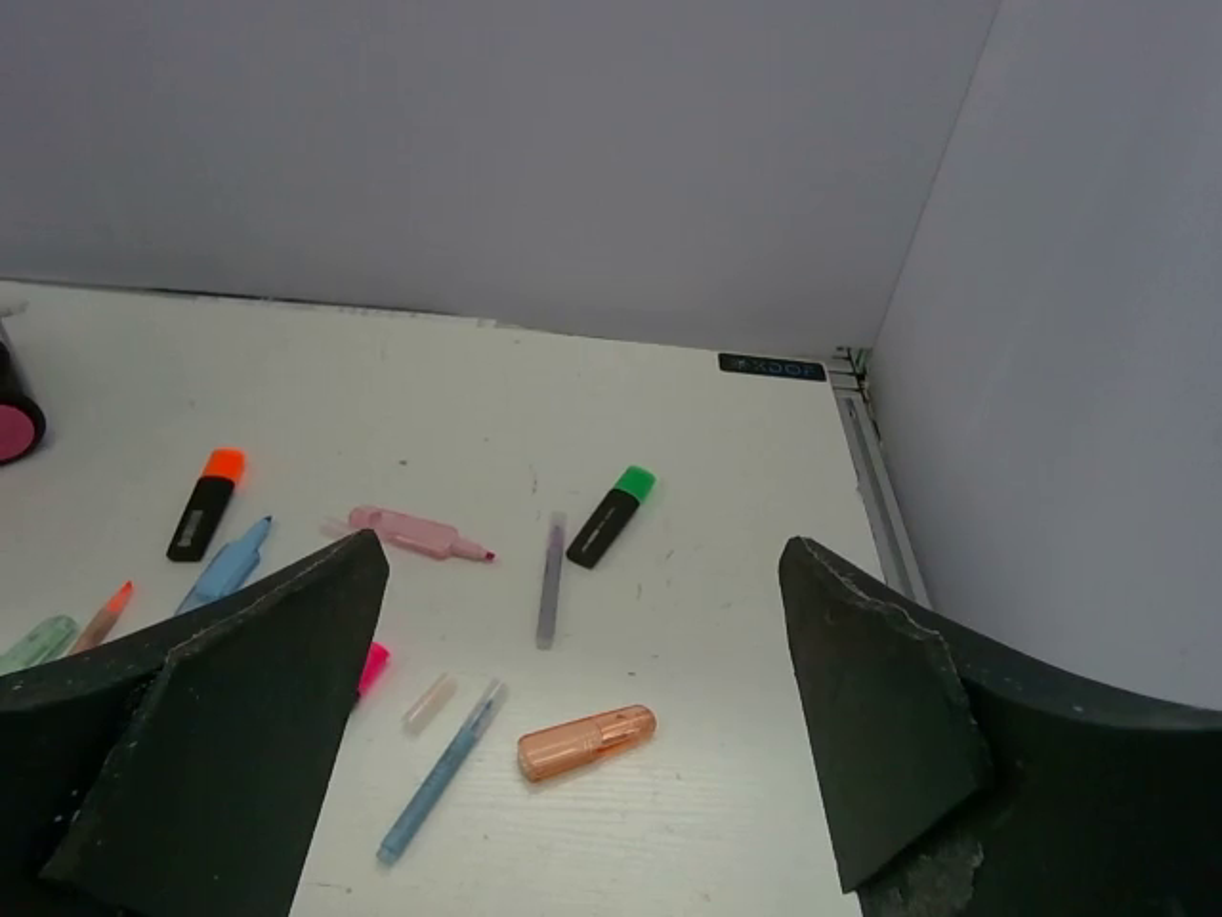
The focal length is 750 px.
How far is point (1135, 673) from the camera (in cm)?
38.6
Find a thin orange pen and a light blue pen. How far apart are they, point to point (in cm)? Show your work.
Thin orange pen: pixel (111, 606), depth ≈ 49.3 cm
Light blue pen: pixel (461, 746), depth ≈ 43.8 cm
Difference in the image plane ≈ 25.5 cm
Depth difference = 49.3 − 43.8 = 5.5 cm
Distance = √(difference in the image plane² + depth difference²) = √(25.5² + 5.5²) = 26.1 cm
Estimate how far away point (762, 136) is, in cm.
68.0
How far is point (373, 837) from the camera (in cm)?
40.4
